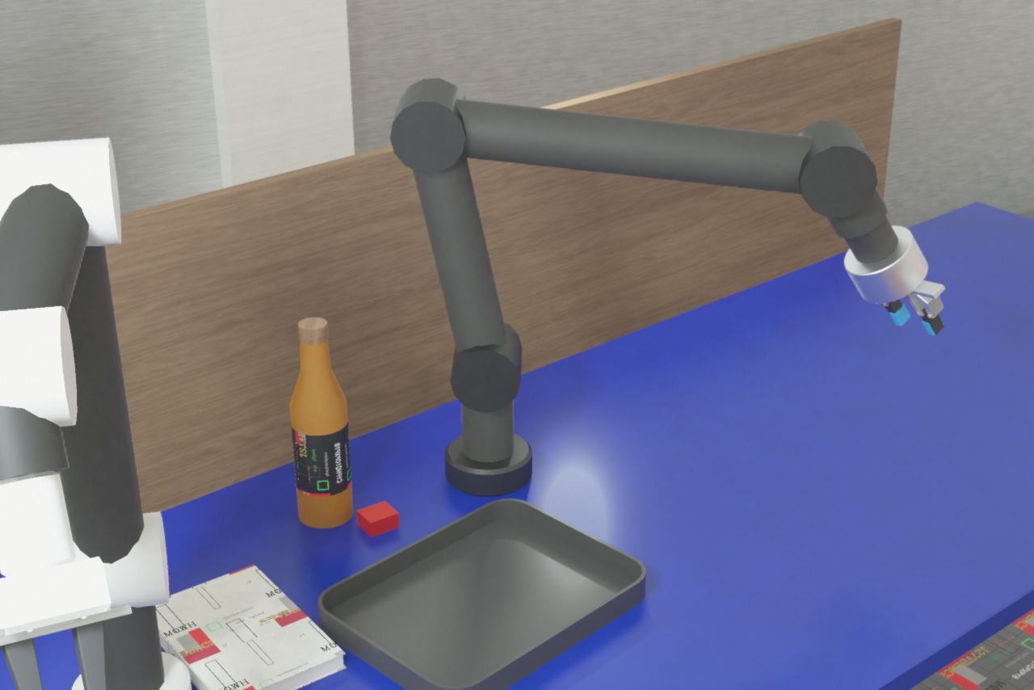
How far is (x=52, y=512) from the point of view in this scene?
98.7 cm

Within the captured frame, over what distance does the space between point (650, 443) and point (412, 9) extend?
7.229 feet

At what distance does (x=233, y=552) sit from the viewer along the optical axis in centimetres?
163.8

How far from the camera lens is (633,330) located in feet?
7.935

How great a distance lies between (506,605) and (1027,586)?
1.739ft

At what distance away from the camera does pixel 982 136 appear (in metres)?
4.747

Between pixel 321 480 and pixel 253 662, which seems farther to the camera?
pixel 321 480

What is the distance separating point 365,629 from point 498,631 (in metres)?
0.130

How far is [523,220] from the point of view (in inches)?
86.14

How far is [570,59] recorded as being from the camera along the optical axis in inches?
158.83

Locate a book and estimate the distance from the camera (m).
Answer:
(245,636), 1.478 m

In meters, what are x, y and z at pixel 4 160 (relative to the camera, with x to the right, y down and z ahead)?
(-0.367, -0.132, 1.111)

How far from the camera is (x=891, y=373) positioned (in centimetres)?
200.2

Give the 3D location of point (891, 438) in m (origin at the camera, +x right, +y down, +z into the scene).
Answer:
(0.447, 0.111, 1.850)

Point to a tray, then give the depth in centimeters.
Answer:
(481,599), 155.3 centimeters

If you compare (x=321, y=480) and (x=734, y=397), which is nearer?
(x=321, y=480)

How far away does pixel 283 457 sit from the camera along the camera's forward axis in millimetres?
2053

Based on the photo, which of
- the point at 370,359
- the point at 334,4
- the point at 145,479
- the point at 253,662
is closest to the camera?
the point at 253,662

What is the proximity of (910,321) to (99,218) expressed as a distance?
132.8 cm
